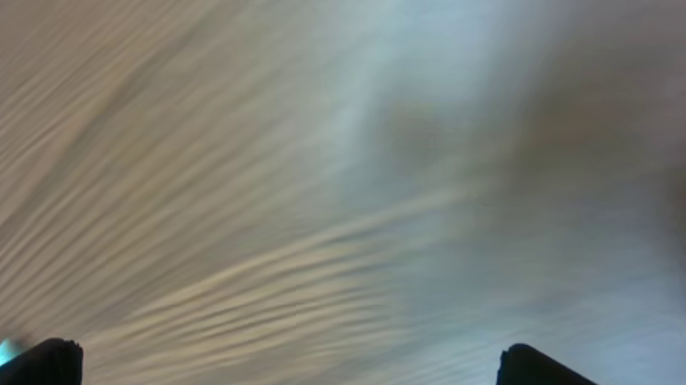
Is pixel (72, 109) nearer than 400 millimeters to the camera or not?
yes
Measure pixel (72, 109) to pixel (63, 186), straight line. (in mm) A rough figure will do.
The distance of pixel (72, 109) from pixel (63, 186) is about 51 millimeters.
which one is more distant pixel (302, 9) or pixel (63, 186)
As for pixel (302, 9) and pixel (63, 186), the farther away is pixel (63, 186).
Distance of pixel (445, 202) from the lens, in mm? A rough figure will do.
The scene depth at pixel (445, 202) is 224 millimeters.
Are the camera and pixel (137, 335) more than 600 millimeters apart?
no
